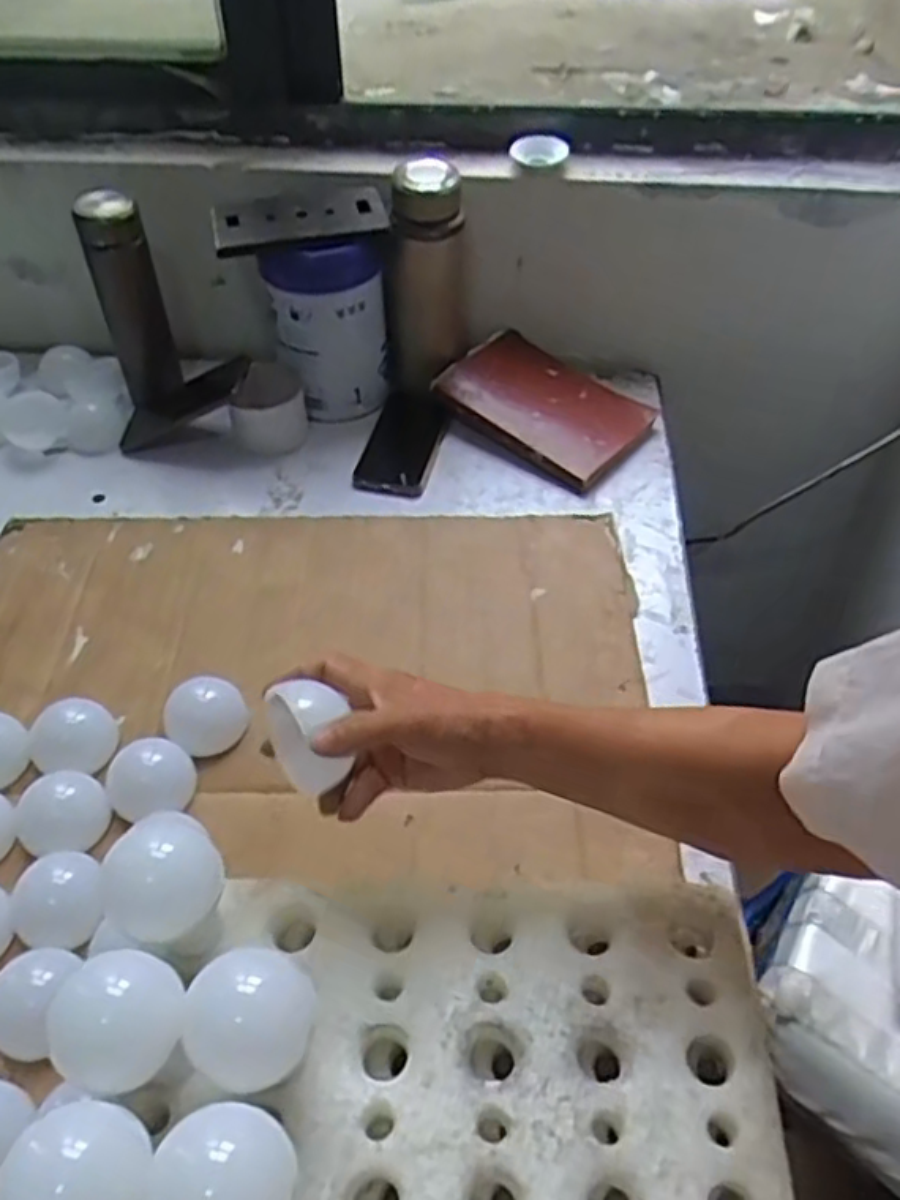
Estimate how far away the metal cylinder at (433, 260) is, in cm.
94.0
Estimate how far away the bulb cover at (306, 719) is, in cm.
51.7
